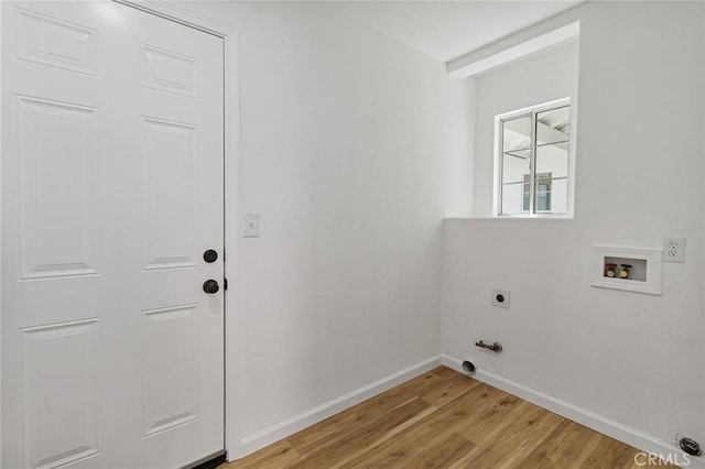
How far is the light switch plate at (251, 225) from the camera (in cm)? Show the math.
Endpoints: (251, 212), (251, 238)
Real size ≈ 13.1 cm
Size in pixels = 238 − 212 = 26 px
Focal length ≈ 330 px
Distance = focal length × real size / size in pixels = 330 × 13.1 / 26 = 166.3 cm
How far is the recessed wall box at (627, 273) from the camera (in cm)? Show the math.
Endpoints: (592, 268), (662, 272)
Real size ≈ 39.3 cm
Size in pixels = √((662 − 592)² + (272 − 268)²) = 70 px
Distance = focal length × real size / size in pixels = 330 × 39.3 / 70 = 185.3 cm
